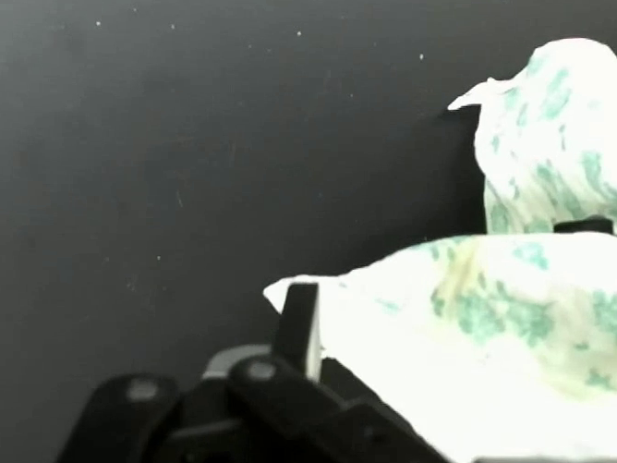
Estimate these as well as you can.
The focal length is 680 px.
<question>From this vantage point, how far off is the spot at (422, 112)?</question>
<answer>31.5 cm from the camera.</answer>
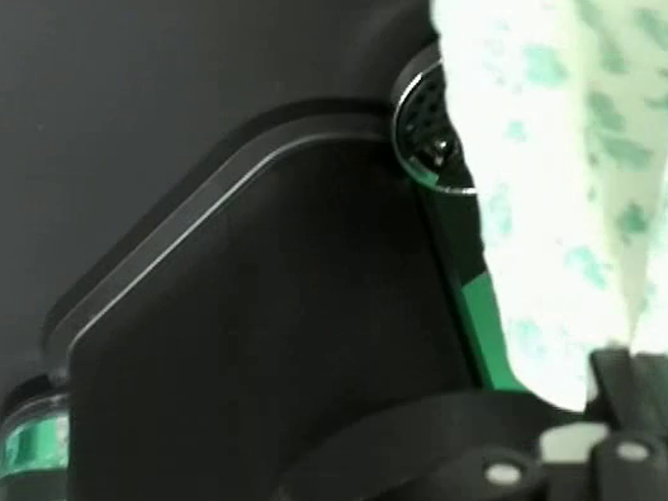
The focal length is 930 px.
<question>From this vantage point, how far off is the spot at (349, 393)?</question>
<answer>37.2 cm from the camera.</answer>
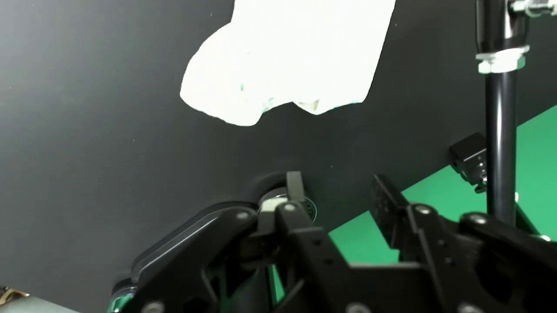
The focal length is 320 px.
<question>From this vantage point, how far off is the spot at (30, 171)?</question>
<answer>40.1 cm from the camera.</answer>
